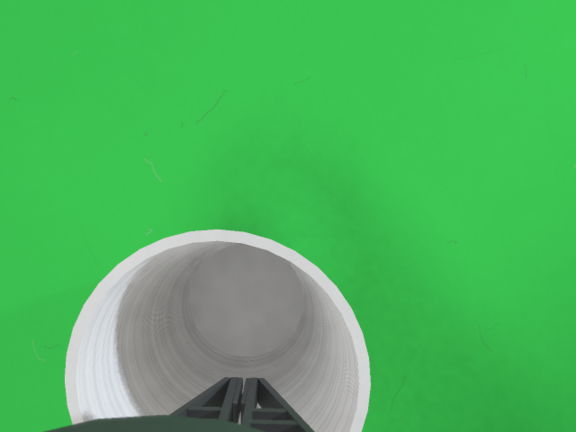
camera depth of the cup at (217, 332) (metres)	0.241
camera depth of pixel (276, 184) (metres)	0.241
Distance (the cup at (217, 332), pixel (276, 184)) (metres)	0.071
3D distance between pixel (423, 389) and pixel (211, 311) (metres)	0.103
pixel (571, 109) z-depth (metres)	0.238
